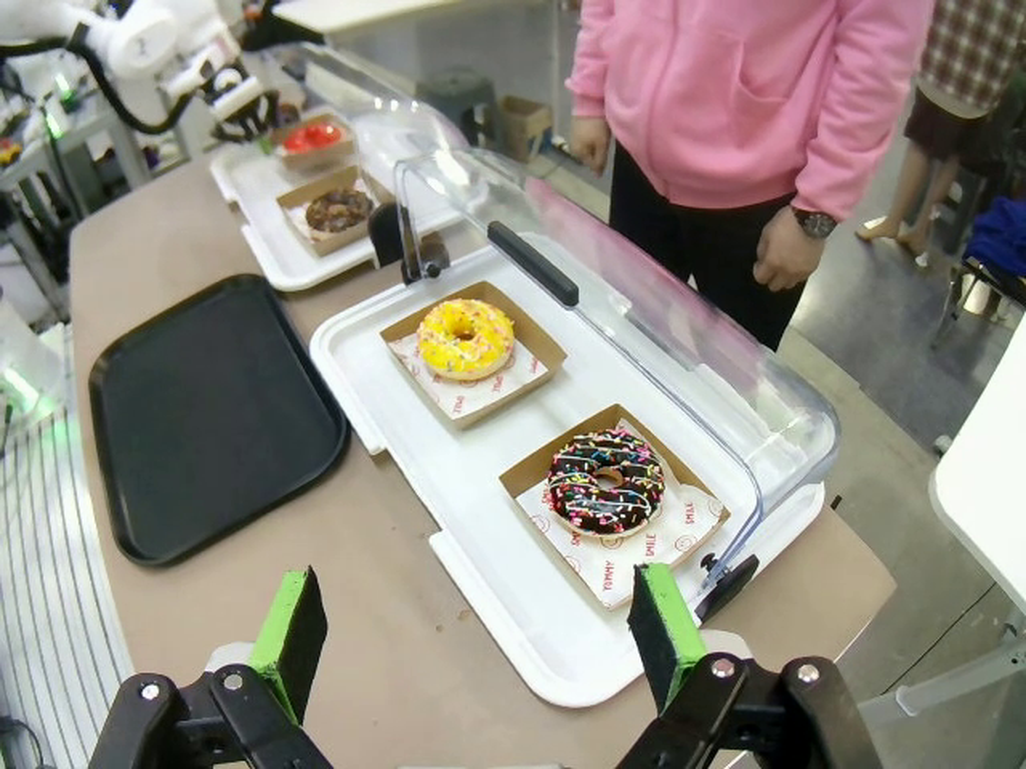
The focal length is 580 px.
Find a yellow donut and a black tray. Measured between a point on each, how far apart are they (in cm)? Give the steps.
Yellow donut: at (465, 337), depth ≈ 55.5 cm
Black tray: at (218, 420), depth ≈ 54.4 cm
Offset in the image plane ≈ 27.0 cm
Depth offset = 55.5 - 54.4 = 1.1 cm
Distance = √(offset in the image plane² + depth offset²) = √(27.0² + 1.1²) = 27.0 cm
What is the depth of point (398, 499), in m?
0.482
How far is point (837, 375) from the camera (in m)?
1.587
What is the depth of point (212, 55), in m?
0.636
